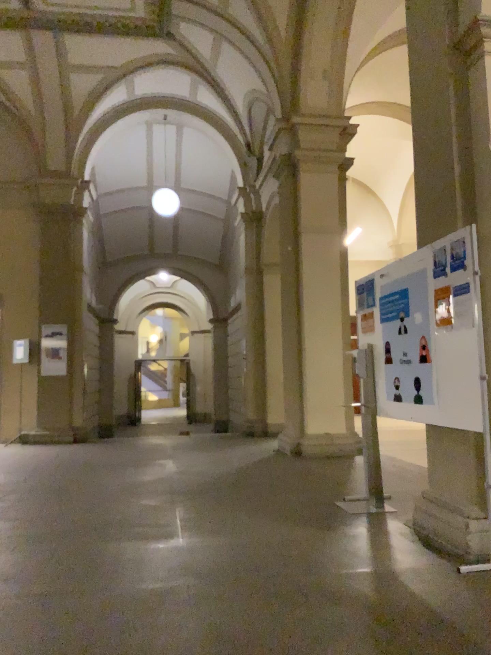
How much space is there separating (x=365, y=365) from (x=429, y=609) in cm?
253

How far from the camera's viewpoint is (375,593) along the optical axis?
2.69 meters

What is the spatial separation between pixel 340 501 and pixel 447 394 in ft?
5.19

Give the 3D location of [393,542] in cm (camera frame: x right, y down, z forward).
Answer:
(95, 141, 348)

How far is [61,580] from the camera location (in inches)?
116

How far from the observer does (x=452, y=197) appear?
3514 millimetres

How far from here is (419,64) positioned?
13.0ft

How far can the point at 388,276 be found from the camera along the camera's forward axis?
4285 mm

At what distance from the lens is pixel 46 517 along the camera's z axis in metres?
4.25

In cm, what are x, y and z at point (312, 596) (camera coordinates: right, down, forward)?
(33, 135, 267)

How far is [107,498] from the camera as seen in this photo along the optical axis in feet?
15.7

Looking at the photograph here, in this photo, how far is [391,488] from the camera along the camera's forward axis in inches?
193

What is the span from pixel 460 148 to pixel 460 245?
25.9 inches

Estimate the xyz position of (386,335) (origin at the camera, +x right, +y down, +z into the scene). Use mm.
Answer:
(1128, 118, 4348)

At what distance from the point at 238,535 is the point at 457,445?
1.57 metres

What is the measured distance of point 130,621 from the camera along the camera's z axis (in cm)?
245

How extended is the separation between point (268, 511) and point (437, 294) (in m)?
2.12
